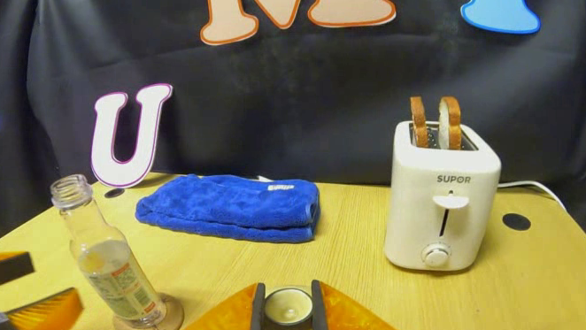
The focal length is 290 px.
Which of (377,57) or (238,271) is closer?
(238,271)

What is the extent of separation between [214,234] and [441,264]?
0.34 meters

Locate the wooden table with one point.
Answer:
(545, 302)

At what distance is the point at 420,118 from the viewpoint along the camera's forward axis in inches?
12.86

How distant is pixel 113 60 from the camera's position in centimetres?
56.4

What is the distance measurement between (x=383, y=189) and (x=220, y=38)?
19.22 inches

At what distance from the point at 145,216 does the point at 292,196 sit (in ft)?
0.92

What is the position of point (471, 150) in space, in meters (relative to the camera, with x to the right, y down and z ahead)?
(0.224, -0.020, 0.304)

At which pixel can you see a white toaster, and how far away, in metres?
(439,203), 0.253 metres

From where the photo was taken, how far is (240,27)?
50.0 cm

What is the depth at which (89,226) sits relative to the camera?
190 millimetres

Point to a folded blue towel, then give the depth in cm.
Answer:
(229, 205), 47.4 cm

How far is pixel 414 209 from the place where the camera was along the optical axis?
283mm

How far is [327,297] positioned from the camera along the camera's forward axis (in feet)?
0.41

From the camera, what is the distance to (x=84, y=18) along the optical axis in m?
0.49

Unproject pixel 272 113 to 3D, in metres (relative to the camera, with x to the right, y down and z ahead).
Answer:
(-0.043, -0.121, 0.577)

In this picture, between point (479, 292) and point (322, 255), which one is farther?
point (322, 255)

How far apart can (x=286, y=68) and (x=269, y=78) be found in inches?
1.67

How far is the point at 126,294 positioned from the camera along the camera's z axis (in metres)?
0.20

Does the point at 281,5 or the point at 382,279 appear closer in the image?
the point at 382,279
